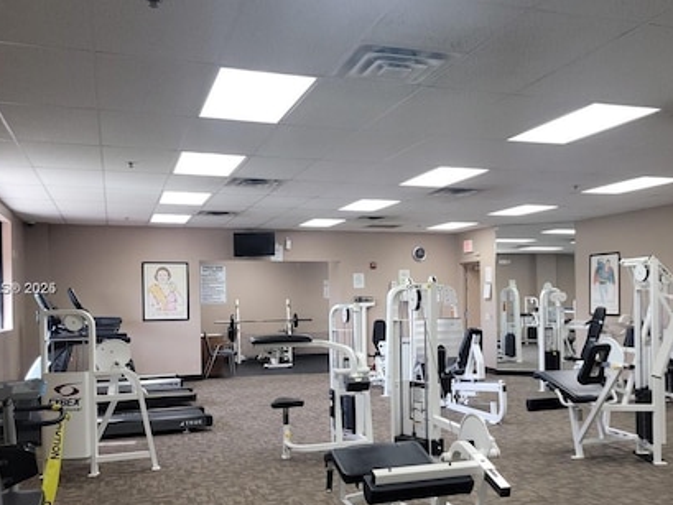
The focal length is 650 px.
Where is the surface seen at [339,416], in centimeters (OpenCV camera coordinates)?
(3, 137, 536)

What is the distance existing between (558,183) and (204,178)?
3512 mm

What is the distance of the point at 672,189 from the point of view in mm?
7005

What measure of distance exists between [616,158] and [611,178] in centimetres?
95

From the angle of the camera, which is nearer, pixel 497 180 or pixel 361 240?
pixel 497 180

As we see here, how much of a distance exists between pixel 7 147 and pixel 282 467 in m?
3.19

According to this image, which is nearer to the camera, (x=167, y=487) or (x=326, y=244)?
(x=167, y=487)

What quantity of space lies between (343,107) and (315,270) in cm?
1030

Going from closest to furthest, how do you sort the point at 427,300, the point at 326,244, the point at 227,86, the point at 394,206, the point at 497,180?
the point at 227,86, the point at 427,300, the point at 497,180, the point at 394,206, the point at 326,244

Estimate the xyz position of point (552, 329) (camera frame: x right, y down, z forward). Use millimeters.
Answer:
(3059, 1098, 9079)

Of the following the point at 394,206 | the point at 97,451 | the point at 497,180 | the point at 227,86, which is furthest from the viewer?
the point at 394,206

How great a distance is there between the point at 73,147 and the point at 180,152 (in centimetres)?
77

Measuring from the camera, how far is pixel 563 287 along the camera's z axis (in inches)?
749

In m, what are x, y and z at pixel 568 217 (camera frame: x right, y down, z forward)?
(3.42, -0.50, 9.50)

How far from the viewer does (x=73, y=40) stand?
2.99 meters

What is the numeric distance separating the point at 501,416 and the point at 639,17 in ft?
15.4

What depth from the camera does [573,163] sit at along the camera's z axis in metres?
5.62

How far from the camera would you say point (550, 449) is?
5403mm

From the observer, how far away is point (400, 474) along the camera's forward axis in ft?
9.86

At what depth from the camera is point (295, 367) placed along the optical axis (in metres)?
12.0

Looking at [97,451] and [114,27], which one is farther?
[97,451]

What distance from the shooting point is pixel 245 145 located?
500 cm

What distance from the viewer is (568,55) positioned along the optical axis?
10.2 ft
